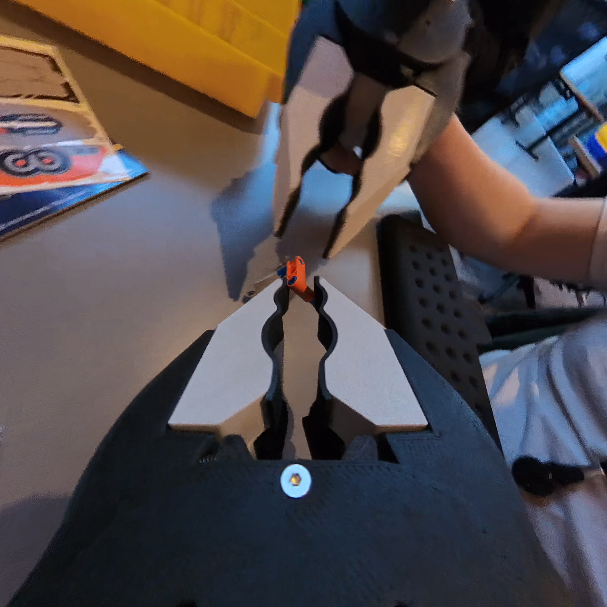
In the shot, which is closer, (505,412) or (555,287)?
(505,412)

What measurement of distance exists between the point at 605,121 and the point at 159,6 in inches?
251.25

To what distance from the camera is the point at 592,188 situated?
1269mm

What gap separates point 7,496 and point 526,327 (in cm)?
77.3

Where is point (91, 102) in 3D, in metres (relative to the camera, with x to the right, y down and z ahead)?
(-0.158, -0.150, 0.190)

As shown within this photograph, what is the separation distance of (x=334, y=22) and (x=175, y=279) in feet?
0.55

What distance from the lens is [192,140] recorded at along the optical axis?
0.719 feet

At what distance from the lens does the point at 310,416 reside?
0.560 ft

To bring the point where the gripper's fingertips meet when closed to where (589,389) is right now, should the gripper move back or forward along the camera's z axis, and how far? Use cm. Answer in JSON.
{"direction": "forward", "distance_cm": 9.8}

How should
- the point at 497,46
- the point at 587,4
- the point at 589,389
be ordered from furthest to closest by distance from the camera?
the point at 587,4 → the point at 497,46 → the point at 589,389

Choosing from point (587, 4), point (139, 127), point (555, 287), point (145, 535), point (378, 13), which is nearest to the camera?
point (145, 535)

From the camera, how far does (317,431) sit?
0.553 ft

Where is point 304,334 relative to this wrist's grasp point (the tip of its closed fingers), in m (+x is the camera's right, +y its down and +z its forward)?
(0.001, 0.038, 0.041)

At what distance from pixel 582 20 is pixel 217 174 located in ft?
3.95

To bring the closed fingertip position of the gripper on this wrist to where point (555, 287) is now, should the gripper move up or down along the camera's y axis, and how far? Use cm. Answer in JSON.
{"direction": "up", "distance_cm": 11.7}

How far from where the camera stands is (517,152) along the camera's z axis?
3706 millimetres

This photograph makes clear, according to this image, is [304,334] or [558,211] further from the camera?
[558,211]

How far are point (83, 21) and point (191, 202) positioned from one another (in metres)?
0.17

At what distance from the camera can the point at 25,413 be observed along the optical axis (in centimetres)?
11.5

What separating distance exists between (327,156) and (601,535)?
1.243ft

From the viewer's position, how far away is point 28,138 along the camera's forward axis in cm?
15.9

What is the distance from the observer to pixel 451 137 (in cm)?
24.2

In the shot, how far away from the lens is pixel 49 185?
0.15m

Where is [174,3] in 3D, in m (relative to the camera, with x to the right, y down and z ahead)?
(-0.096, -0.223, 0.189)

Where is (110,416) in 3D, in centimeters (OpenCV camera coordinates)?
(-9.6, 5.6, 12.7)

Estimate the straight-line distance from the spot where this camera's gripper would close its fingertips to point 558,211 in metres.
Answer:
0.32
